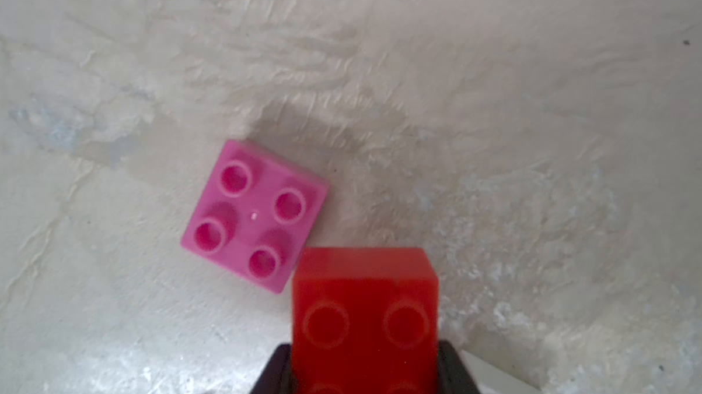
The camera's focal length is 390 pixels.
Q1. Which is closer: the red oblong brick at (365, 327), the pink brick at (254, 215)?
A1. red oblong brick

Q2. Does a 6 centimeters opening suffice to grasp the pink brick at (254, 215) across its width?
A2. yep

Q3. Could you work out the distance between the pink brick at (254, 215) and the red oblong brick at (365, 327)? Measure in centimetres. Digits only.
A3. 4.8

